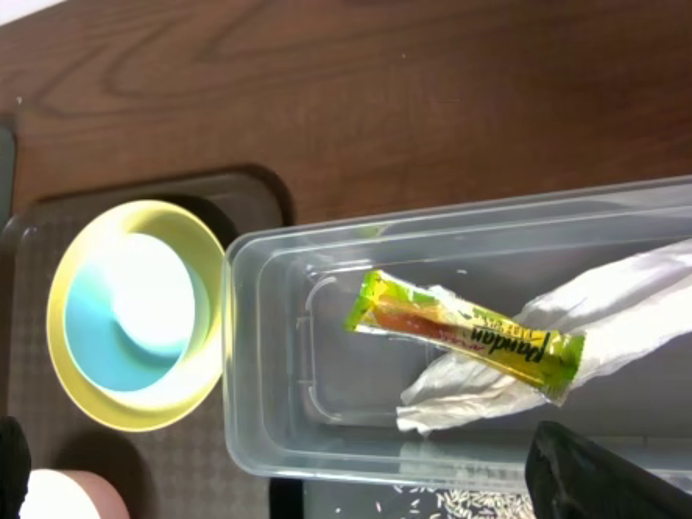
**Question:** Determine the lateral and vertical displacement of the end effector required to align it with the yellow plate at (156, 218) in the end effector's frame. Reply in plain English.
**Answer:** Move 96 mm left and 57 mm down.

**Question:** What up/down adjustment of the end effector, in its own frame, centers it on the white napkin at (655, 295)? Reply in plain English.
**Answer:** It's 51 mm down in the gripper's frame.

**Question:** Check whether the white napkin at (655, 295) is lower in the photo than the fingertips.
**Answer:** No.

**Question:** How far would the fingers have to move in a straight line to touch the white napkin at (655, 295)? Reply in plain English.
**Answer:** It's 277 mm.

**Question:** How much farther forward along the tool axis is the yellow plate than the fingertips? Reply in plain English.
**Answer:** 326 mm or so.

